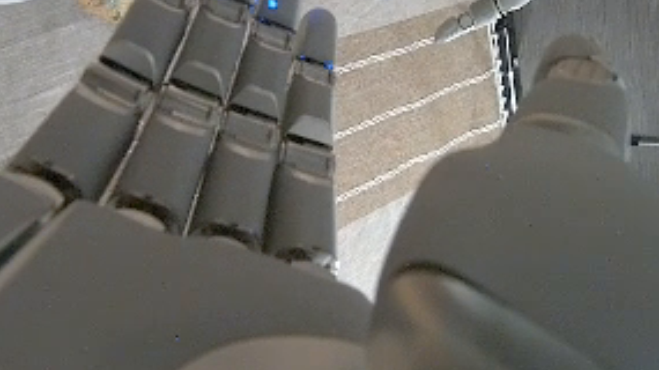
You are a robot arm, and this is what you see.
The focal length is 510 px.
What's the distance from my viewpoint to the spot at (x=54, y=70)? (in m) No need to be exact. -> Roughly 0.67 m.
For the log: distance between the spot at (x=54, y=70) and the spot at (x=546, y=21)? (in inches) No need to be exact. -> Estimated: 81 in.
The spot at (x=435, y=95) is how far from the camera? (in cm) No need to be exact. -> Approximately 110 cm.
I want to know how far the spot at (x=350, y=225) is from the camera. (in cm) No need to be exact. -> About 101 cm from the camera.
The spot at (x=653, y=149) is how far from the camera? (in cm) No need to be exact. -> Around 205 cm.
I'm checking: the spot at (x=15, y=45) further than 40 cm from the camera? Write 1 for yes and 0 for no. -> 1
